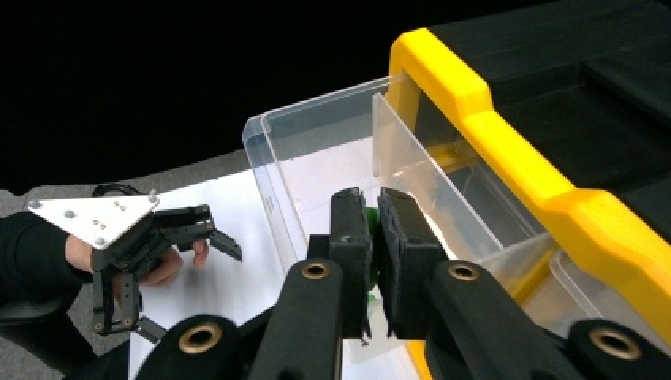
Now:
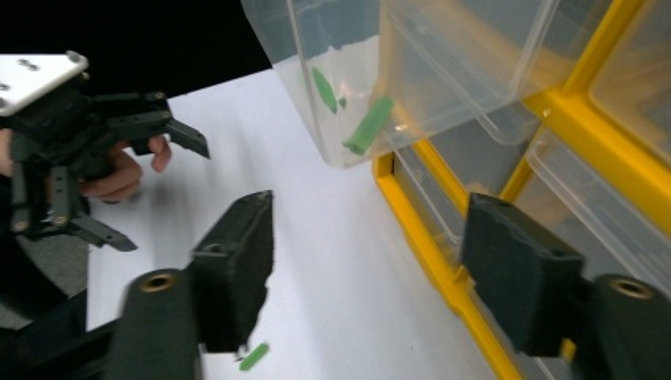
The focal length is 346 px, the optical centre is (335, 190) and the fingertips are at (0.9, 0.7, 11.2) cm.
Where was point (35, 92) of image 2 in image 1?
[124, 230]
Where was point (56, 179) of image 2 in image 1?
[125, 285]
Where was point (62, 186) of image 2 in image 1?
[129, 291]
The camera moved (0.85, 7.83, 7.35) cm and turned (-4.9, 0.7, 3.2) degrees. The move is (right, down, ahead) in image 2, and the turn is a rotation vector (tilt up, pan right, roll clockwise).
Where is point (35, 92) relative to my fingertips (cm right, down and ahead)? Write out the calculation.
In image 1: (124, 230)
Lens distortion: small
Corrected for the turn = (124, 230) rotated by (4.9, -0.7, -3.2) degrees = (122, 212)
Disparity in y = 212 - 92 = 120 px
Pixels from centre = 212 - 190 = 22 px
Depth = (focal length × move down - pixels from centre × move ahead) / disparity = (346 × 7.83 - 22 × 7.35) / 120 = (2709.18 - 161.7) / 120 = 2547.48 / 120 = 21.2 cm
Right of the camera ≈ -18.6 cm
Down from the camera ≈ -6.0 cm
From the fingertips = (right, down, depth) - fingertips = (-18.6, -6.0, 21.2) - (0.9, 0.7, 11.2) = (-19.5, -6.7, 10.0) cm
Would closing now pinch that exact spot? no
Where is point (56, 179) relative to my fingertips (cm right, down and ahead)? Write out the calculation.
In image 1: (125, 285)
Lens distortion: small
Corrected for the turn = (125, 285) rotated by (4.9, -0.7, -3.2) degrees = (128, 266)
Disparity in y = 266 - 179 = 87 px
Pixels from centre = 266 - 190 = 76 px
Depth = (focal length × move down - pixels from centre × move ahead) / disparity = (346 × 7.83 - 76 × 7.35) / 87 = (2709.18 - 558.6) / 87 = 2150.58 / 87 = 24.7 cm
Right of the camera ≈ -20.2 cm
Down from the camera ≈ -0.7 cm
From the fingertips = (right, down, depth) - fingertips = (-20.2, -0.7, 24.7) - (0.9, 0.7, 11.2) = (-21.1, -1.4, 13.5) cm
Would closing now pinch that exact spot? no
